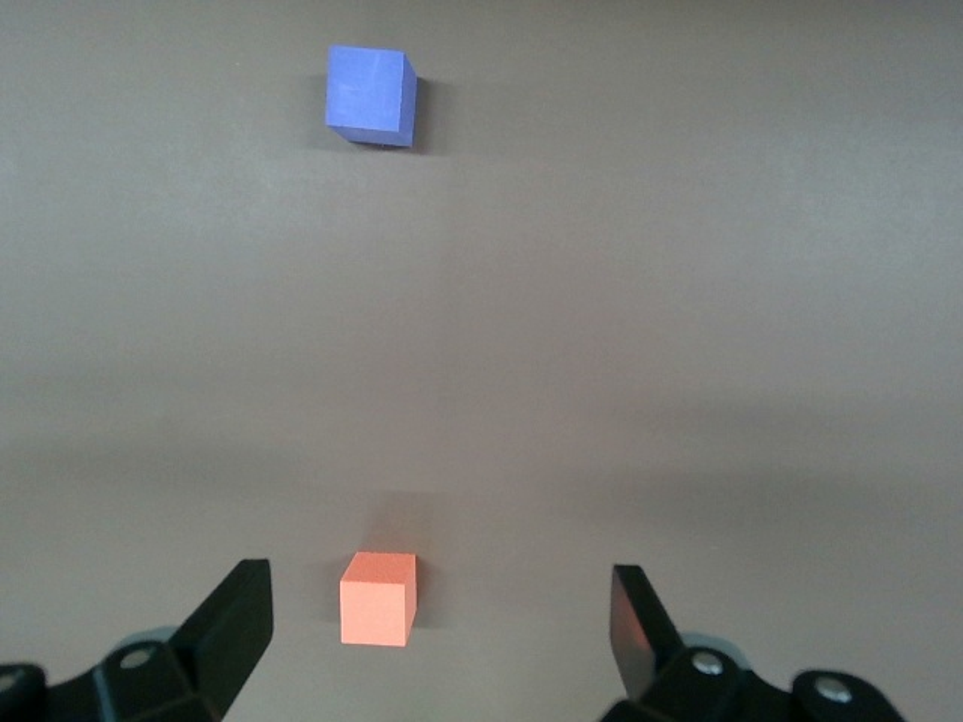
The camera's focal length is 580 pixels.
[request] Seen in this image, does the blue block seen at column 372, row 83 lie right or left of the gripper?
A) left
B) right
[reply] A)
[request] Tell me if the orange block seen at column 379, row 593 is on the left or right side of the fingertips as seen in the image.
A) right
B) left
[reply] B)
[request] If the robot picked up the orange block seen at column 379, row 593, which way would it have to carry it in the image to reach the blue block seen at column 372, row 83, down or up?
A) up
B) down
[reply] A)
